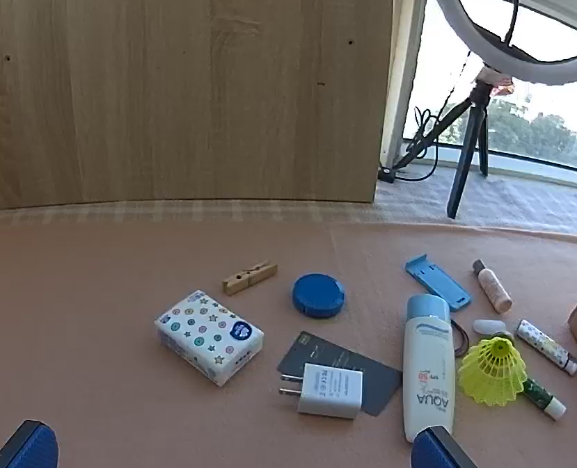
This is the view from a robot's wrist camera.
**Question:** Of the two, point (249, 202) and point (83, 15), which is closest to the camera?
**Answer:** Point (83, 15).

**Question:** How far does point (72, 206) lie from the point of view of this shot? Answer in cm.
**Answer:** I'd estimate 49.5 cm.

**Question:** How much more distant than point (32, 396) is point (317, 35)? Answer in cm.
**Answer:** It's 19.4 cm farther away.

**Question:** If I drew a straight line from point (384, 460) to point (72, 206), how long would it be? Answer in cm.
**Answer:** roughly 45.8 cm

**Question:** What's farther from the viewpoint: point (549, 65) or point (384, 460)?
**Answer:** I'd go with point (549, 65).

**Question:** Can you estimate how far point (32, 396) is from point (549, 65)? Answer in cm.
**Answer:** Somewhere around 69.9 cm.

